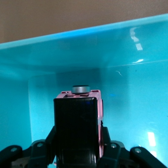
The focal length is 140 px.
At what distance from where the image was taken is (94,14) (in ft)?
0.62

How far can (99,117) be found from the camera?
135 millimetres

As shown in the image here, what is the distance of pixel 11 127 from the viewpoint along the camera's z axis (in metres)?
0.17

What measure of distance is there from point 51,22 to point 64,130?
15.8 cm

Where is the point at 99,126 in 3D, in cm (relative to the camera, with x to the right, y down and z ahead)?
(1.6, 4.2, 13.3)

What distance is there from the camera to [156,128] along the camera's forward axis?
16.5cm

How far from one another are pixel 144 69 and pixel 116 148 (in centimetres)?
10.7

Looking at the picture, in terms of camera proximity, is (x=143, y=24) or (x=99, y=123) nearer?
(x=143, y=24)

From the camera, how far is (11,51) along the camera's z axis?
111mm

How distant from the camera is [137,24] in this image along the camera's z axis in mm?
80

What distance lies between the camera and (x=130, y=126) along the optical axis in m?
0.17

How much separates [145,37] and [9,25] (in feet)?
0.70

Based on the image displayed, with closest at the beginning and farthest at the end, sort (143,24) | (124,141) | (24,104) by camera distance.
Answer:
1. (143,24)
2. (124,141)
3. (24,104)

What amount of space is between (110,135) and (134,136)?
3.1 centimetres

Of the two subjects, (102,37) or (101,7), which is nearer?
(102,37)

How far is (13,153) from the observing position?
0.345ft

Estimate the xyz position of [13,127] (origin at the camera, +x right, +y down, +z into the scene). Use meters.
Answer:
(-0.089, 0.055, 0.176)
